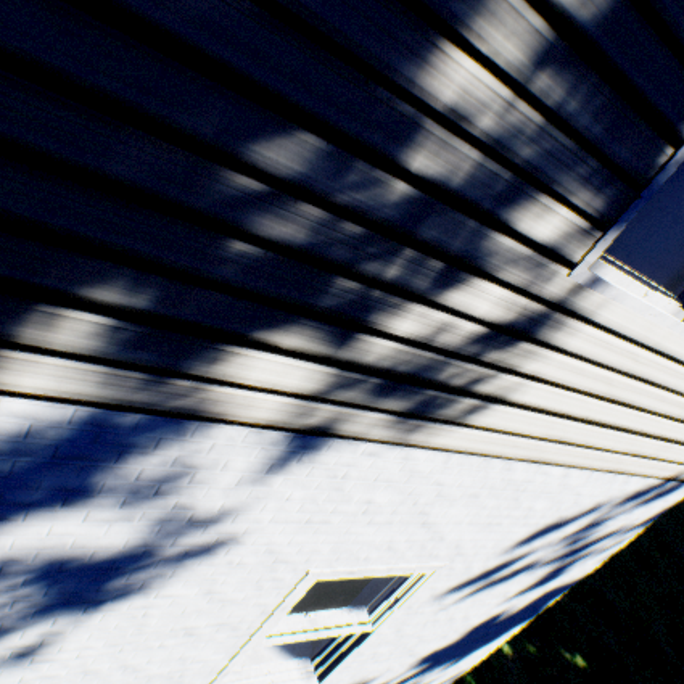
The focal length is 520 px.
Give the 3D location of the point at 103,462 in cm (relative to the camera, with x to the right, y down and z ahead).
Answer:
(-76, 38, 172)

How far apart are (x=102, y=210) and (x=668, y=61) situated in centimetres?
156

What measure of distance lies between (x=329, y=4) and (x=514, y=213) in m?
0.84

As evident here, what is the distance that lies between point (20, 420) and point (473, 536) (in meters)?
2.57

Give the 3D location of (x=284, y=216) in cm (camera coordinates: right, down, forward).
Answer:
(-15, -33, 132)

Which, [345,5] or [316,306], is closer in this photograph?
[345,5]

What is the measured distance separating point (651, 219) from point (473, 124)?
13.4 ft

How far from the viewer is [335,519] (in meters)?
2.47

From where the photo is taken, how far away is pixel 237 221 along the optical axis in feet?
4.24

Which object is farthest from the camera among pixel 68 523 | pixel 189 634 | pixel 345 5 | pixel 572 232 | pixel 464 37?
pixel 189 634

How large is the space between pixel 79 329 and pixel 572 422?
2285mm

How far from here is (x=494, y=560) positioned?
3.58 m

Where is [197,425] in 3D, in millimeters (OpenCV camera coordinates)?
(-473, 268, 1748)

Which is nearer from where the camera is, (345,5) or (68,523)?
(345,5)

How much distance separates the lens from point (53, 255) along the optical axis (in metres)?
1.21

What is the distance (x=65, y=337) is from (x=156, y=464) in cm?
62

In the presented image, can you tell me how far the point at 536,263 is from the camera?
1.75m

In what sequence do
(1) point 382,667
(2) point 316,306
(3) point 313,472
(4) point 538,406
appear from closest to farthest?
1. (2) point 316,306
2. (3) point 313,472
3. (4) point 538,406
4. (1) point 382,667

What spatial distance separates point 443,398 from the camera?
6.91 feet

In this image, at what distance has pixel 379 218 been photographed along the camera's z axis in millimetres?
1417

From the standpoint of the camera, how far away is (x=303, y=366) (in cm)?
172

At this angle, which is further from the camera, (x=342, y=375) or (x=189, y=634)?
(x=189, y=634)

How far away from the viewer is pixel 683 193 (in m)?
4.31
